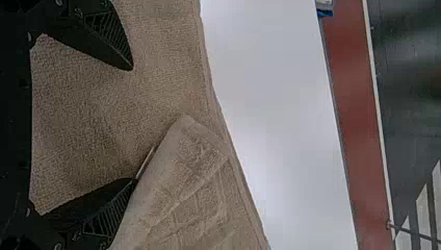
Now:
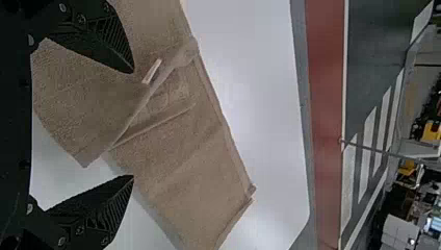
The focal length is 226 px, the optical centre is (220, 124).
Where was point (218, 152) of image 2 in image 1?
out of view
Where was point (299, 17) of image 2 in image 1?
hidden
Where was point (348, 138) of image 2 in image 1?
[399, 222]
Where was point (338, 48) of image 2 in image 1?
[371, 122]
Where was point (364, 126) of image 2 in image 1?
[416, 205]
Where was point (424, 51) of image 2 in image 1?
out of view
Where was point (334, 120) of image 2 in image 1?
[378, 199]
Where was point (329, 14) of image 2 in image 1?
[357, 90]
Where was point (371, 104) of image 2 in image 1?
[420, 181]
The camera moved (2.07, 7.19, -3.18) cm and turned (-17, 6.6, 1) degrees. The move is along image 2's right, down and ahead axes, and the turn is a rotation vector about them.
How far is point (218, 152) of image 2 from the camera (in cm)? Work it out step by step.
In image 1: out of view, so can't triangulate
Depth: about 36.6 cm
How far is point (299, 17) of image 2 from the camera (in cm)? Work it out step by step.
In image 1: hidden, so can't triangulate
Depth: about 187.2 cm
